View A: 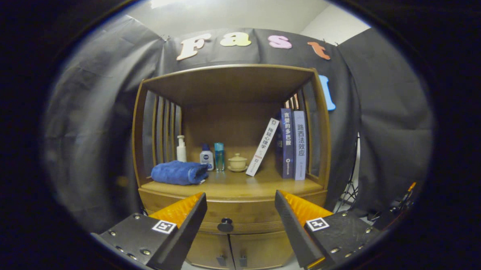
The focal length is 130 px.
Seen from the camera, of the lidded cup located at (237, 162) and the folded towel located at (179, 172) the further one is the lidded cup.
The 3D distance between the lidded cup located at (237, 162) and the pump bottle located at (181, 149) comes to 25.3 centimeters.
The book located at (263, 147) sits 46.1 centimeters from the camera.
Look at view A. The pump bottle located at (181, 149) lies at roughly 53.3 centimeters from the camera.
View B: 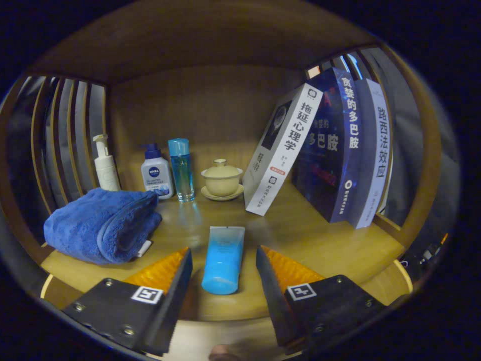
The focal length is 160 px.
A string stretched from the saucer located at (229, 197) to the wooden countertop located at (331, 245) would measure 20.2 centimeters.
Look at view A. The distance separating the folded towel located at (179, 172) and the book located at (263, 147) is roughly 29.4 centimeters.
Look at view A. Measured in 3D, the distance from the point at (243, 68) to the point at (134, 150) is 40.3 centimeters.
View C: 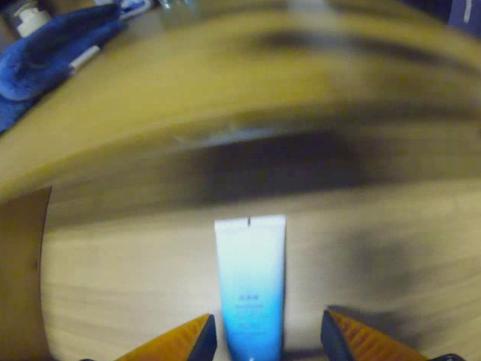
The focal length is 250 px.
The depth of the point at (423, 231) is 13.4 centimeters.
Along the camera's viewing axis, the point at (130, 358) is 7.1 centimeters out.
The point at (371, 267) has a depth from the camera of 13.2 centimeters.
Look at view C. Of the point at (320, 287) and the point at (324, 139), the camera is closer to the point at (320, 287).
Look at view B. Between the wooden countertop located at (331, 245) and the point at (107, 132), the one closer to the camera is the wooden countertop located at (331, 245).
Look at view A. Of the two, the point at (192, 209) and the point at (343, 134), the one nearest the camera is the point at (192, 209).
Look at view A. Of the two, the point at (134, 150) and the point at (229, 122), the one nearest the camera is the point at (134, 150).
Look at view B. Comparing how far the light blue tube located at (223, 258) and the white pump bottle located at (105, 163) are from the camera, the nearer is the light blue tube.
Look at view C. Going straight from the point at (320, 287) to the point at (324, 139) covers 11.9 centimeters.
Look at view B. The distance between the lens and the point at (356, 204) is 19.5 centimeters.
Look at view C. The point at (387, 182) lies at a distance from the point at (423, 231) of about 4.8 centimeters.
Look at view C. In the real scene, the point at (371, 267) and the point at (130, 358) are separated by 14.8 centimeters, point to point.
